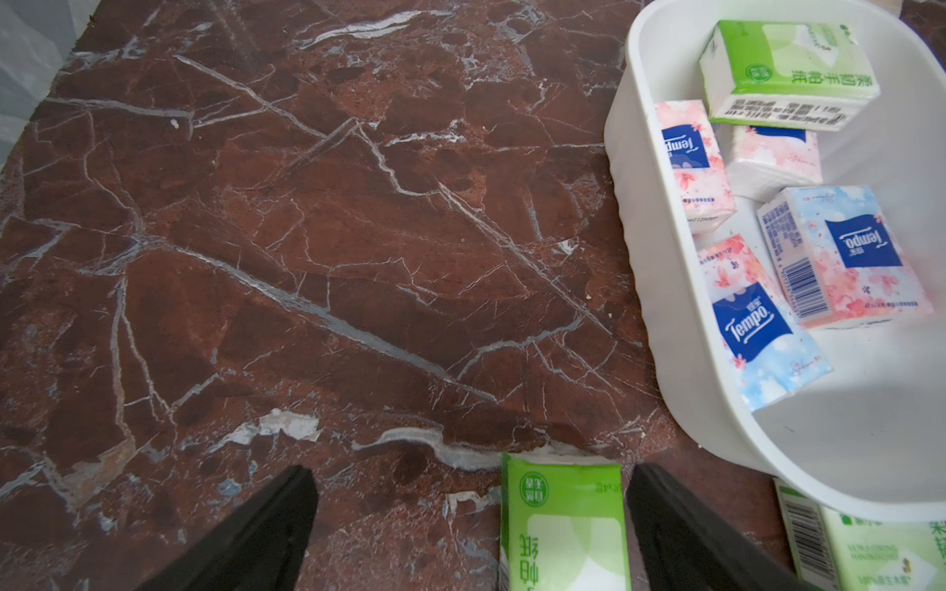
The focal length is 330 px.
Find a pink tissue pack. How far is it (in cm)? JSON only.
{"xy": [691, 144], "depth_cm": 19.4}
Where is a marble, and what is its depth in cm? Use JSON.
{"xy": [313, 255], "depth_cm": 20.2}
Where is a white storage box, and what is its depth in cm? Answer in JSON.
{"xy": [852, 440], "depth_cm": 17.0}
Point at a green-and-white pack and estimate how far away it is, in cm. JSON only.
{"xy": [786, 75], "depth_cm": 17.5}
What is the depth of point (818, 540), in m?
0.144
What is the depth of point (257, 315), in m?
0.190
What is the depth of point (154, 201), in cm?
21.1
